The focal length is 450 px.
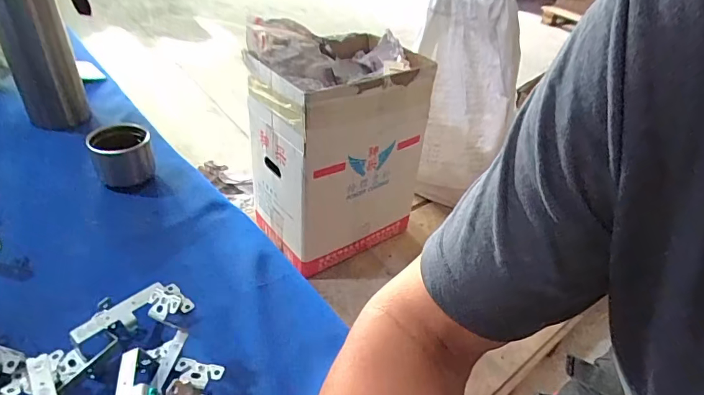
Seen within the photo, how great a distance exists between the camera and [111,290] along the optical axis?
38.1cm

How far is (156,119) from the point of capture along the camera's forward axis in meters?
2.283

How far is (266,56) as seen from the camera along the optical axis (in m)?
1.122

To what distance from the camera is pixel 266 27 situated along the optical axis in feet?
3.641

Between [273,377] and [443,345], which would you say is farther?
[273,377]

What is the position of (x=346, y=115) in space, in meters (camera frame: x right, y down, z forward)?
(-0.013, -0.178, 0.982)

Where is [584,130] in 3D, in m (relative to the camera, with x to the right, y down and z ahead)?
(0.104, -0.030, 0.204)

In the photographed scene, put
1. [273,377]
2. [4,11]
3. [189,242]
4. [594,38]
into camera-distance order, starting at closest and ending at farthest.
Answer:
[594,38]
[273,377]
[189,242]
[4,11]

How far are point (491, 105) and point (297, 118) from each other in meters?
0.717

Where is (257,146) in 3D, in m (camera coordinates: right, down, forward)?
(-0.254, -0.136, 1.212)

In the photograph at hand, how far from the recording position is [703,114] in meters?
0.175

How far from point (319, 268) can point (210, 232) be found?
79.3 cm

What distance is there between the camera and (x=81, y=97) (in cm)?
61.1

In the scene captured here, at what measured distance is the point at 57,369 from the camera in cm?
32.7

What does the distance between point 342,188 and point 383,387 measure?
855mm

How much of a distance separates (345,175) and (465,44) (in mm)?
625

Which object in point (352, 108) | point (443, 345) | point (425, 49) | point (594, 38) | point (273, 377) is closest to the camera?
point (594, 38)

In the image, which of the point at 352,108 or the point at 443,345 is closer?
the point at 443,345

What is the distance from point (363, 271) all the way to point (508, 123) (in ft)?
2.159

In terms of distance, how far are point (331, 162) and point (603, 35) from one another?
2.798 ft

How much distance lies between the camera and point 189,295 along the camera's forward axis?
39.2cm

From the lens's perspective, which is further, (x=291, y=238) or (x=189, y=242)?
(x=291, y=238)

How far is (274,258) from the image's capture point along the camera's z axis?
17.27 inches
